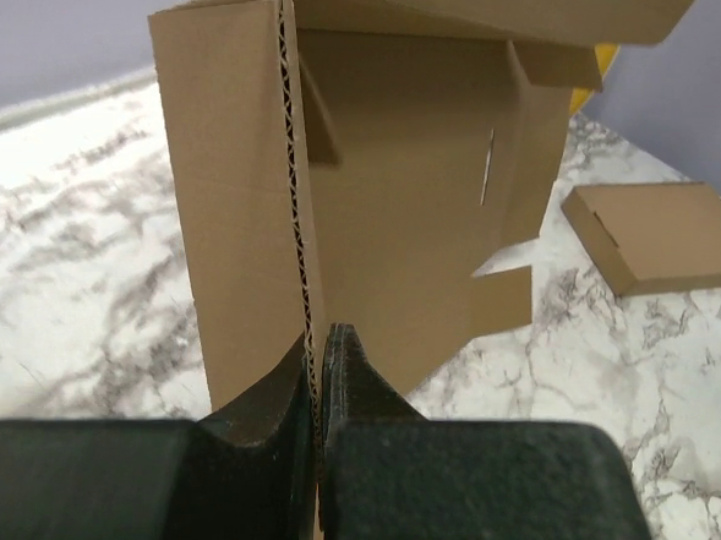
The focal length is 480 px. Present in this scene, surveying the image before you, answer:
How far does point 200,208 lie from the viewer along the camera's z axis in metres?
0.153

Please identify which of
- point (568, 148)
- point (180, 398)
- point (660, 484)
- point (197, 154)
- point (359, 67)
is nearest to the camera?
point (197, 154)

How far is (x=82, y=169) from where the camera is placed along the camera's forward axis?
456 millimetres

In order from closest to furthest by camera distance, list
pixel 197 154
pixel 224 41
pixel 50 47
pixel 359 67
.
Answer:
pixel 224 41
pixel 197 154
pixel 359 67
pixel 50 47

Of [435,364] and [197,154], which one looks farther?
[435,364]

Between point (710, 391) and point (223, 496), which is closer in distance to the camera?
point (223, 496)

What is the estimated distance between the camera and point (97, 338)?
0.356 m

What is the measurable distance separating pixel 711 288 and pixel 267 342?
554 millimetres

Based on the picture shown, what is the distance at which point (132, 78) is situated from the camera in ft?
1.837

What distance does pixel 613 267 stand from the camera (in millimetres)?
492

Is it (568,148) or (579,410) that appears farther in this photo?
(568,148)

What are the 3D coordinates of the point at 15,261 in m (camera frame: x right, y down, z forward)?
(-0.282, -0.007, 0.382)

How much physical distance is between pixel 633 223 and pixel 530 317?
0.606ft

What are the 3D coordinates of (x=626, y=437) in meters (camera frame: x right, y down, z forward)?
(0.219, 0.138, 0.395)

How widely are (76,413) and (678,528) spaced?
44.5cm

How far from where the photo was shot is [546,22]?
0.770 feet

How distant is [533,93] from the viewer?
0.385 meters

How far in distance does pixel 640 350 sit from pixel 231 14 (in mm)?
470

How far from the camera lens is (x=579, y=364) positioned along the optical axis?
0.431 m

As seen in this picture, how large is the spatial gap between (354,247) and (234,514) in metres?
0.232

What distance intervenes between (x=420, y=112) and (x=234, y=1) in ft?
0.584

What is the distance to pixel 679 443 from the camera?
1.318 ft

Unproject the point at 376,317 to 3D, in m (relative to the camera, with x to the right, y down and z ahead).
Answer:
(0.010, 0.031, 0.312)
